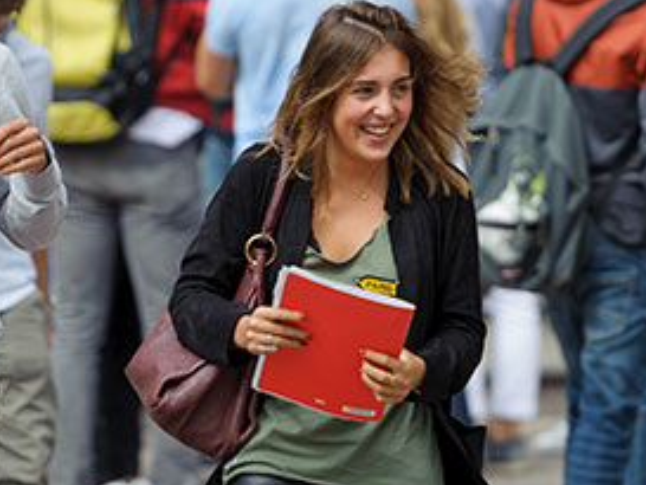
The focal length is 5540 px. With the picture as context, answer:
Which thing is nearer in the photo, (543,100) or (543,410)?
(543,100)

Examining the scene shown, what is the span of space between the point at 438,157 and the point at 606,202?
13.5 ft

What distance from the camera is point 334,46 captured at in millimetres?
10298

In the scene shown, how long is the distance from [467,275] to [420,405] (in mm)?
263

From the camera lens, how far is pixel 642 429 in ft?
54.1

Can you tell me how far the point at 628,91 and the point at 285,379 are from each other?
4652 millimetres

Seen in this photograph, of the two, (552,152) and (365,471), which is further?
(552,152)

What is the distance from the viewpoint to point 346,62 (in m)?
10.3

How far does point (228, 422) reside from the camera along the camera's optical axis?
10260 mm

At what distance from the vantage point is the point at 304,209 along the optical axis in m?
10.3

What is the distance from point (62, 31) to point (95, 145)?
0.48 meters

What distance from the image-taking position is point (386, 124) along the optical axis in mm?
10258

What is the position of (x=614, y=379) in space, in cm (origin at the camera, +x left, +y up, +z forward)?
(-77, -36, 1469)

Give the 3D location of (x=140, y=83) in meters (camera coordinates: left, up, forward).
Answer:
(0.57, 0.49, 17.24)

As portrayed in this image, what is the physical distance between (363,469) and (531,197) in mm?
4359

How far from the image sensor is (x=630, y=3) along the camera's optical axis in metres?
14.5

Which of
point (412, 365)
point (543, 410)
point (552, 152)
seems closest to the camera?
point (412, 365)

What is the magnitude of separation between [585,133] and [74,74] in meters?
2.82

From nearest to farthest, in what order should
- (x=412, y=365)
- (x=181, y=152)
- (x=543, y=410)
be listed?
(x=412, y=365) < (x=181, y=152) < (x=543, y=410)

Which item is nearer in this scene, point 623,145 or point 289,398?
point 289,398

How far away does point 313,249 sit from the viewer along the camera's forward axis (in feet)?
33.8

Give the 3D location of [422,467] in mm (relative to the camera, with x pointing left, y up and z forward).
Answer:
(-184, -416, 10248)

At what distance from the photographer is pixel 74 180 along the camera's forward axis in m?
17.5
